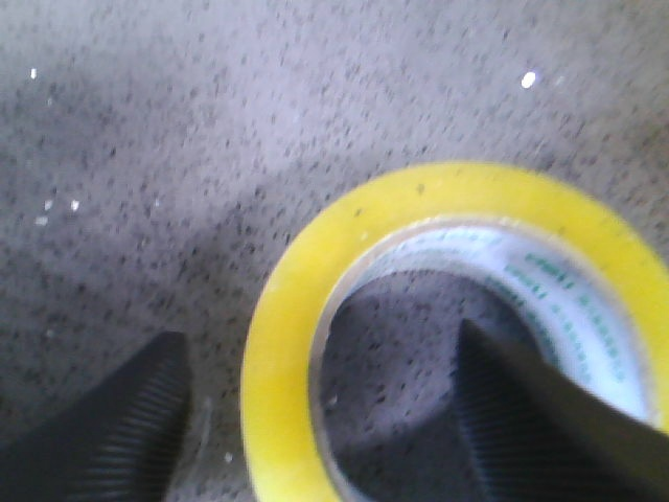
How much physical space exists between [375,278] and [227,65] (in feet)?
0.334

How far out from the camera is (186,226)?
0.181 metres

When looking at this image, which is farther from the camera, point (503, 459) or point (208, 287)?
point (208, 287)

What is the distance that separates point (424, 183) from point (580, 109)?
98 mm

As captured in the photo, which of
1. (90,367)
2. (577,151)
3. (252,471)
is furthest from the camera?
(577,151)

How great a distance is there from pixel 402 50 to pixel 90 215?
0.132 metres

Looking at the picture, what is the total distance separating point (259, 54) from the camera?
0.203 m

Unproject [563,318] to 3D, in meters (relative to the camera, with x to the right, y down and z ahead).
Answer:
(0.067, 0.026, 0.151)

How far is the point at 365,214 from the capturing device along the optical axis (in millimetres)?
133

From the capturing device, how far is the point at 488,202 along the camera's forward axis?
0.445ft

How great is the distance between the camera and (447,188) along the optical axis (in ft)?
0.446

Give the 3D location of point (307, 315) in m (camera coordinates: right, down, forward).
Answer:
(-0.007, 0.021, 0.125)

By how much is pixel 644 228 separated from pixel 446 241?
0.087 meters

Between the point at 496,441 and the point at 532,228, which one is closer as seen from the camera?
the point at 496,441

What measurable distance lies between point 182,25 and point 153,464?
171 mm

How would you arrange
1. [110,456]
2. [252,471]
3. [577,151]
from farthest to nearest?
[577,151] > [252,471] > [110,456]

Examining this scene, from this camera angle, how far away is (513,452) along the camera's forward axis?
0.089m

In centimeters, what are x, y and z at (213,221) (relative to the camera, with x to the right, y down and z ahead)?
(-4.3, -0.2, 18.1)

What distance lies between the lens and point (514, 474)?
8.8 centimetres

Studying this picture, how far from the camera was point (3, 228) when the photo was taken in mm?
178

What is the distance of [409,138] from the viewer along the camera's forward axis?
0.193 metres

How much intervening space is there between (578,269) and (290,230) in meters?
0.093

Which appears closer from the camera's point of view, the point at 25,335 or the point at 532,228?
the point at 532,228
